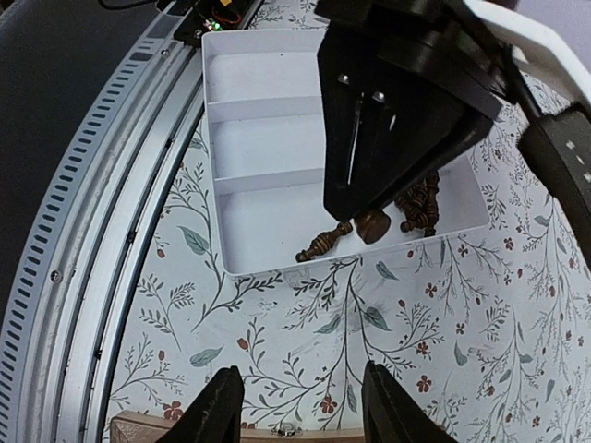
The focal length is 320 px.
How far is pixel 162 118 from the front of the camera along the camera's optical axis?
0.970 feet

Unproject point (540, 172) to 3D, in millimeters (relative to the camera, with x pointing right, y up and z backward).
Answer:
(71, 14, -72)

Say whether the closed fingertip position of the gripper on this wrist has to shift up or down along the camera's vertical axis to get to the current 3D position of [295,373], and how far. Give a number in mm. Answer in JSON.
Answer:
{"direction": "down", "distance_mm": 77}

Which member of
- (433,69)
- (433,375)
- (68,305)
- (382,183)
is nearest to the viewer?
(433,69)

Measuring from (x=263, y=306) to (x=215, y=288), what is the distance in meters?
0.043

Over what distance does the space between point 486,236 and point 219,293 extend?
29.4 cm

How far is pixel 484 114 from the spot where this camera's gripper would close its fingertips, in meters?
0.117

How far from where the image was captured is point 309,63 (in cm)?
34.8

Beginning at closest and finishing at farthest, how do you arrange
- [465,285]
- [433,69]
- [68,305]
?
1. [433,69]
2. [68,305]
3. [465,285]

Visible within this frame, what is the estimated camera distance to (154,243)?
0.256 metres

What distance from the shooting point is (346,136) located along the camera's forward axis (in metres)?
0.137

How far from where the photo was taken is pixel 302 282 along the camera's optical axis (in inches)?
10.57

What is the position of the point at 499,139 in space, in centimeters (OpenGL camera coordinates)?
(28.8, 11.3, -37.5)

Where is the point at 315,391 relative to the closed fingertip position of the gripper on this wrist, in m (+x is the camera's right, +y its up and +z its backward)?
(0.014, -0.094, -0.147)

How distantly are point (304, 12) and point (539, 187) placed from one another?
42.8 centimetres

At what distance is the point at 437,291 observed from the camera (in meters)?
0.287

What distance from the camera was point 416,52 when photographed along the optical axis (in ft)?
0.240

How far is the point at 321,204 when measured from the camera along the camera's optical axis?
29.3cm

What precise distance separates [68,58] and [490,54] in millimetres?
452

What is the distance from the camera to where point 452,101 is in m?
0.092

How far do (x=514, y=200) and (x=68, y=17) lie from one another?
69.6 centimetres

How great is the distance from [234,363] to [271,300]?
62 millimetres

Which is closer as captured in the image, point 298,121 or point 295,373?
point 295,373

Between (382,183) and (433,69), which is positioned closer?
(433,69)

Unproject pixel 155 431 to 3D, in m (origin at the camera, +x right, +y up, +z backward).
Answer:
(-0.108, -0.162, -0.186)

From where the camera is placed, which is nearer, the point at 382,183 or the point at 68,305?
the point at 382,183

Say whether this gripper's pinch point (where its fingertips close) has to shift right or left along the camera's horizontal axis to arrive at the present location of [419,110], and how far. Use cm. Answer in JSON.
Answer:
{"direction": "right", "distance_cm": 4.1}
